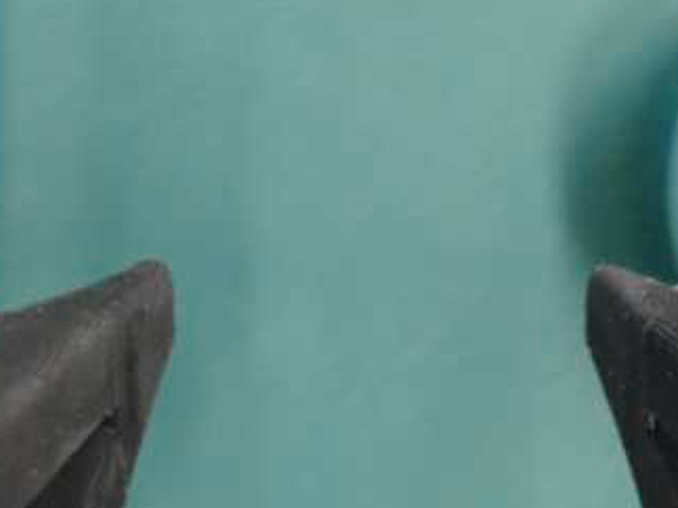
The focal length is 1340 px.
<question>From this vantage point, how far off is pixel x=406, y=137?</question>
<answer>21.1 cm</answer>
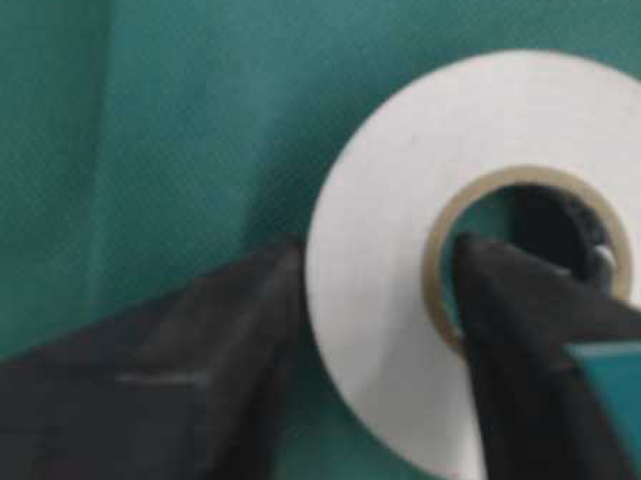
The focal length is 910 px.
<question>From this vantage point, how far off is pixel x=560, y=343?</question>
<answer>9.9 cm</answer>
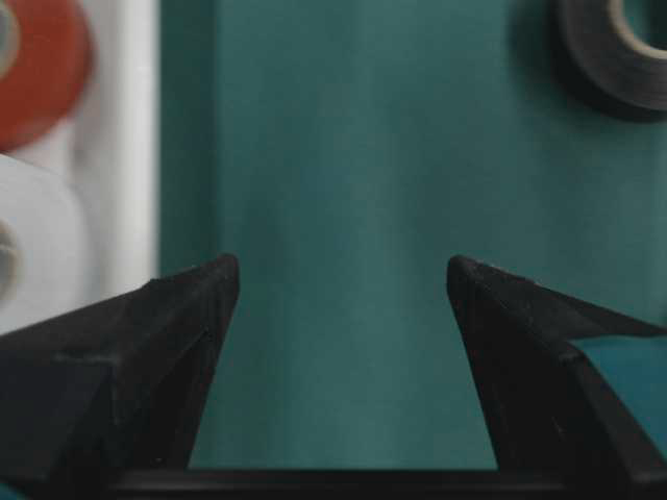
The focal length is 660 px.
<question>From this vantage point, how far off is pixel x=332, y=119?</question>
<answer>23.3 cm</answer>
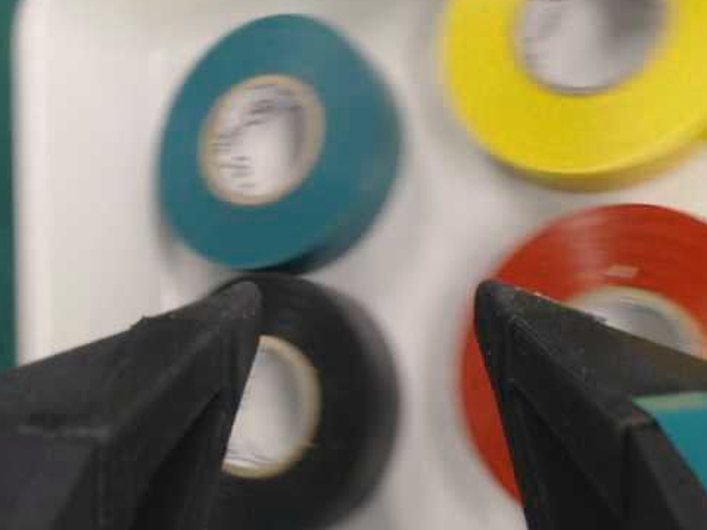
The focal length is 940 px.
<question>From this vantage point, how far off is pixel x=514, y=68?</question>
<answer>22.7 cm</answer>
